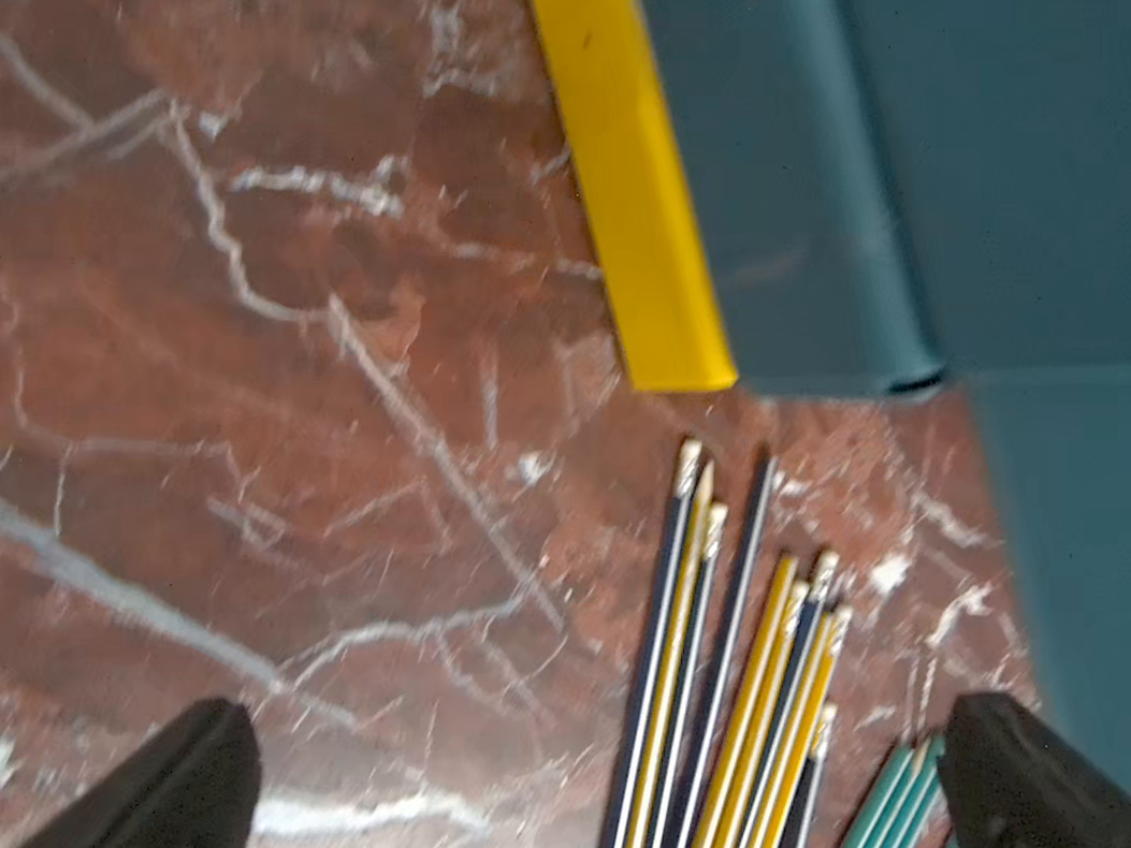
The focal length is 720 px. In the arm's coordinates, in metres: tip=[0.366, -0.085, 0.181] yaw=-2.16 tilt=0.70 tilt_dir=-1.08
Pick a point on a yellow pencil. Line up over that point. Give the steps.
Yellow pencil: pixel (792, 594)
Going straight down, the gripper lands at: (418, 546)
Offset right in the image ~ 0.153 m
Offset up in the image ~ -0.025 m
Image right, in the arm's axes = (cos(yaw), sin(yaw)) = (cos(-2.16), sin(-2.16)) = (-0.556, -0.831)
Image up, in the arm's axes = (-sin(yaw), cos(yaw)) = (0.831, -0.556)
Move = offset right * image right + offset up * image up = 0.153 * (-0.556, -0.831) + (-0.025) * (0.831, -0.556) = (-0.106, -0.113) m
New position = tip + move = (0.366, -0.085) + (-0.106, -0.113) = (0.260, -0.198) m
Distance to move = sqrt((-0.106)**2 + (-0.113)**2) = 0.155 m
Already lined up (within 0.02 m)? 0.155 >= 0.02, so no
